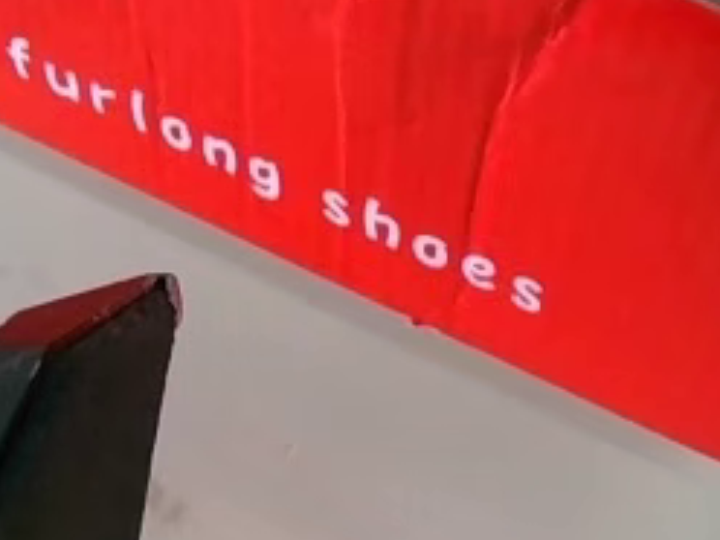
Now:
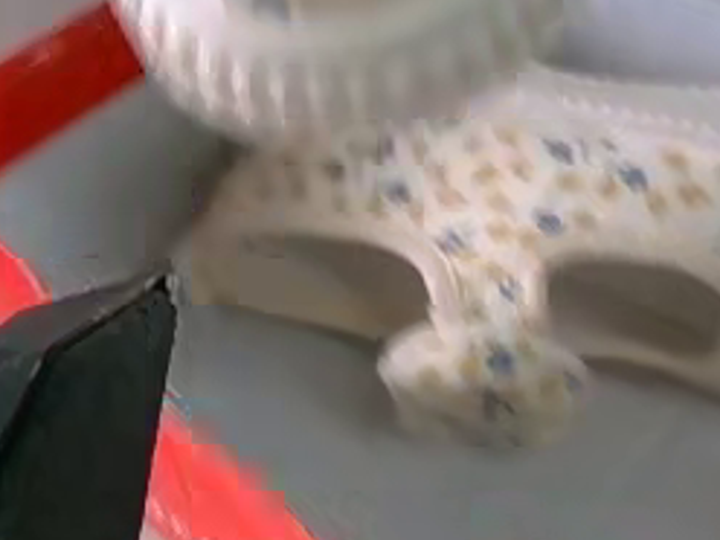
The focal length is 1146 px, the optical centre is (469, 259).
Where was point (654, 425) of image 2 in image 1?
hidden
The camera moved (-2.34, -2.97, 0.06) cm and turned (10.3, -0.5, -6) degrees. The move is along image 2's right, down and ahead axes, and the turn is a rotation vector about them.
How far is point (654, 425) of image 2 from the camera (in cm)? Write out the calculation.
Match in image 1: hidden, so can't triangulate
Estimated depth ≈ 22.6 cm
